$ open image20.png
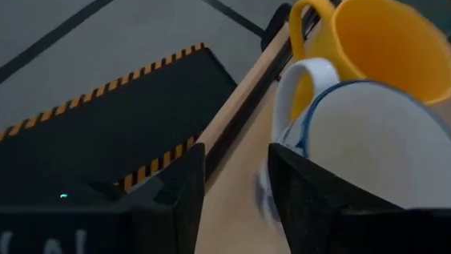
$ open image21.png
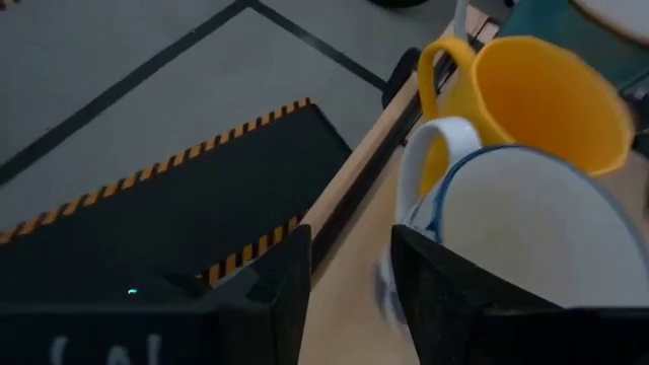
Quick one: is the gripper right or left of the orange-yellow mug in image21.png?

left

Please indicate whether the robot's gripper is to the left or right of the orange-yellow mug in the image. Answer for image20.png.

left

